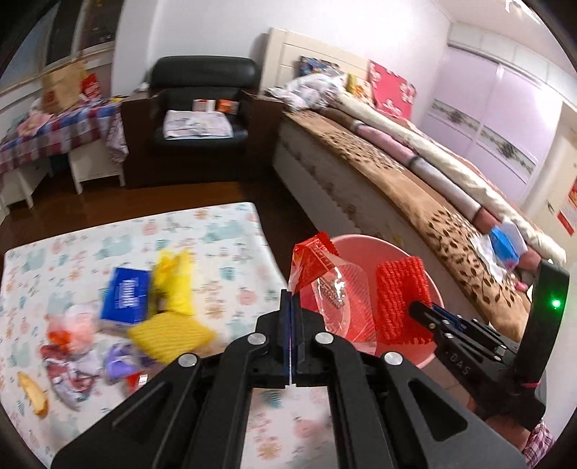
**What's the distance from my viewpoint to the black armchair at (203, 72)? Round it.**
45 inches

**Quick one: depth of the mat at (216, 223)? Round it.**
13 inches

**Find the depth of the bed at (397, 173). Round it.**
28 inches

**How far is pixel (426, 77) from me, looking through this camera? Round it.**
73 inches

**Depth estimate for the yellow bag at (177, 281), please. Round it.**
9 inches

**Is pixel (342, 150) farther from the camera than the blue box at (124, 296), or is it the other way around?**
pixel (342, 150)

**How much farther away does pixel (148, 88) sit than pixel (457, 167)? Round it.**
14 inches

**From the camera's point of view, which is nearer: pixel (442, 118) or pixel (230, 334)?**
pixel (230, 334)

